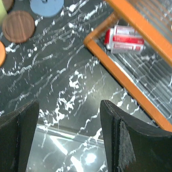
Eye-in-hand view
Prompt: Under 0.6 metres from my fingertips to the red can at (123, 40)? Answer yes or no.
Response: Yes.

